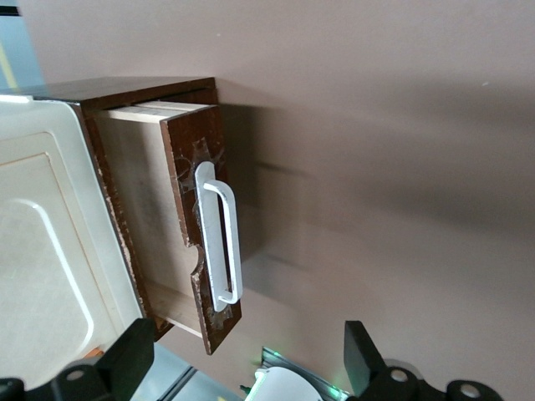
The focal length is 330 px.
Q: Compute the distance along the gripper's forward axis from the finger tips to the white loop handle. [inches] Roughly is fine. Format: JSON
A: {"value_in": 9}
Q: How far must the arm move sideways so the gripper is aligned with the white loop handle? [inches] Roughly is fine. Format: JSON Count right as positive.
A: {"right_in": -2}
